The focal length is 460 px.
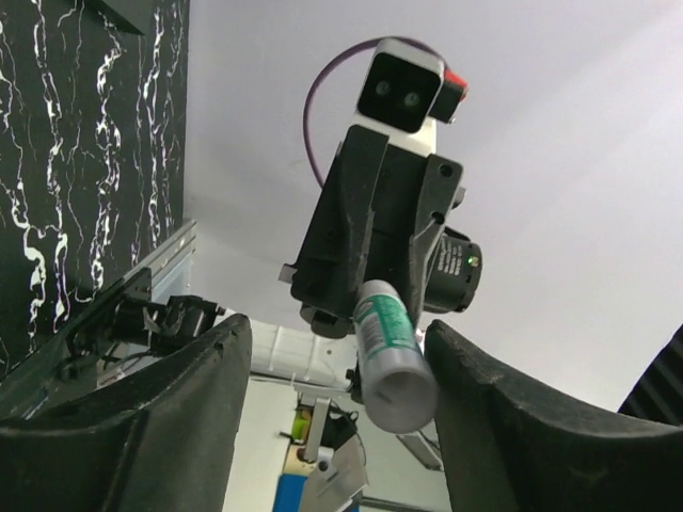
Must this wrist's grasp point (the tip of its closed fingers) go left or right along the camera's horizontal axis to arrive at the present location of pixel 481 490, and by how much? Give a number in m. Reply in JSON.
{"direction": "right", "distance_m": 0.026}

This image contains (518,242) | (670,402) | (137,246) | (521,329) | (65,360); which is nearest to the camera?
(65,360)

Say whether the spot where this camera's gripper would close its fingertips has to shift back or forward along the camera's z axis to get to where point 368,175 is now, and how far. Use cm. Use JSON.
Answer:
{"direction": "forward", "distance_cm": 9.0}

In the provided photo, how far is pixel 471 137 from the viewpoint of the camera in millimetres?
748

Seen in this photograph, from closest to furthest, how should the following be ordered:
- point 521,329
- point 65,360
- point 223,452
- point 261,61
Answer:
point 223,452 < point 65,360 < point 261,61 < point 521,329

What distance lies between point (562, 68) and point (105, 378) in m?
0.809

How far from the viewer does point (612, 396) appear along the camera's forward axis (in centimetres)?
93.2

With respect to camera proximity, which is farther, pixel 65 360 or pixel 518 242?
pixel 518 242

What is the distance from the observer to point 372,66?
263mm

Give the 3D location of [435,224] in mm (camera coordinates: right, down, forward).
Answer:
(48, -16, 233)

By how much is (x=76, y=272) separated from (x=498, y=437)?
1.849ft

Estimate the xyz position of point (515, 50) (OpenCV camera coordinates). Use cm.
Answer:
(26.4, -31.1, 69.6)

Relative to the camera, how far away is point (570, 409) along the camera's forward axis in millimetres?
71

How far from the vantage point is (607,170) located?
2.434 ft

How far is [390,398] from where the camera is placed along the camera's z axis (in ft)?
0.413

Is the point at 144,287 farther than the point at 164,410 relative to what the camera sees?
Yes

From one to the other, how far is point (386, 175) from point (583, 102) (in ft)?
1.948

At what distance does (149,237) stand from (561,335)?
76.2 cm

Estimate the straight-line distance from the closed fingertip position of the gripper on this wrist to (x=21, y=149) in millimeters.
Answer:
401

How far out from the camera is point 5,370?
44.0cm

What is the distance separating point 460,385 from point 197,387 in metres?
0.054

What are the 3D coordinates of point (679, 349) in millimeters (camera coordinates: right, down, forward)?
(1808, 499, 2431)

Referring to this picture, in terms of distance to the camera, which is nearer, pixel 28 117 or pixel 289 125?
pixel 28 117

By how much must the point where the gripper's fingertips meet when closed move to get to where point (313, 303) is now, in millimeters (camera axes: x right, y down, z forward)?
(-12, 4, 76)

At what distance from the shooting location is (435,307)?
35.7 cm

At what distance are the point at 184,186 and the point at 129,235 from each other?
0.231m

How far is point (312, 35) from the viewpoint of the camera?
0.731 m
